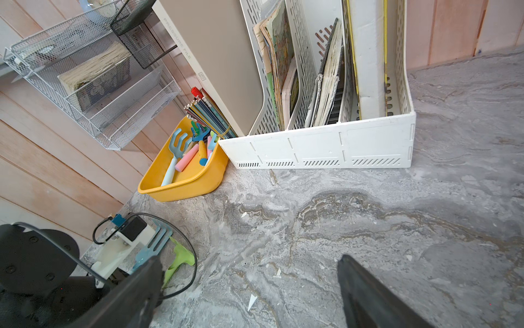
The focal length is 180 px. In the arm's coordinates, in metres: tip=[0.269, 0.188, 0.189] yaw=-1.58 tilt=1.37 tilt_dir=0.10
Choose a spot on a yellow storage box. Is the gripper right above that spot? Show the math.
Yellow storage box: at (199, 179)
Going straight down, the gripper lands: below the picture
Gap right in the picture ≈ -0.189 m
Gap up in the picture ≈ 0.246 m
Picture right, in the arm's axes = (cos(yaw), sin(yaw)) = (cos(-1.58), sin(-1.58)) = (-0.009, -1.000)
Picture up, in the arm's axes = (-sin(yaw), cos(yaw)) = (1.000, -0.009)
Move = gap right · picture right + gap up · picture up = -0.189 · (-0.009, -1.000) + 0.246 · (1.000, -0.009) = (0.248, 0.187) m
Target = tip + move = (0.269, 0.188) + (0.248, 0.187) = (0.517, 0.375) m
Distance to move = √(0.248² + 0.187²) = 0.311 m
Lined up (within 0.02 m)? 0.311 ≥ 0.02, so no
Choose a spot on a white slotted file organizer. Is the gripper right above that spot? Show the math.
White slotted file organizer: at (374, 142)
Going straight down, the gripper lands: below the picture
Gap right in the picture ≈ 0.132 m
Gap up in the picture ≈ 0.179 m
Picture right, in the arm's axes = (cos(yaw), sin(yaw)) = (cos(-1.58), sin(-1.58)) = (-0.009, -1.000)
Picture up, in the arm's axes = (-sin(yaw), cos(yaw)) = (1.000, -0.009)
Move = gap right · picture right + gap up · picture up = 0.132 · (-0.009, -1.000) + 0.179 · (1.000, -0.009) = (0.178, -0.134) m
Target = tip + move = (0.269, 0.188) + (0.178, -0.134) = (0.447, 0.054) m
Distance to move = √(0.178² + (-0.134)²) = 0.223 m
Lined up (within 0.02 m)? 0.223 ≥ 0.02, so no
